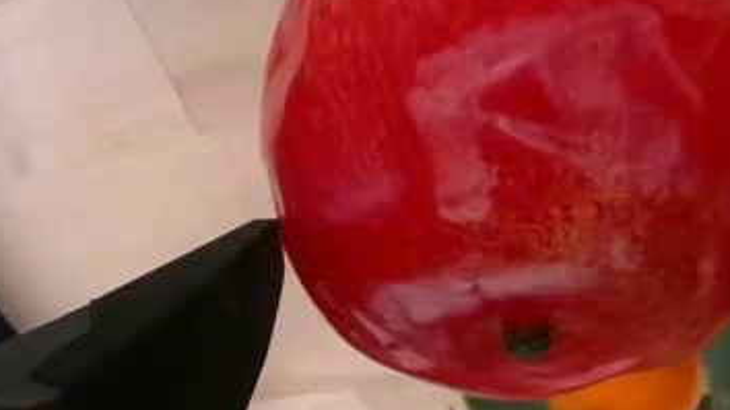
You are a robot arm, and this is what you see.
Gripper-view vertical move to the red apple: up
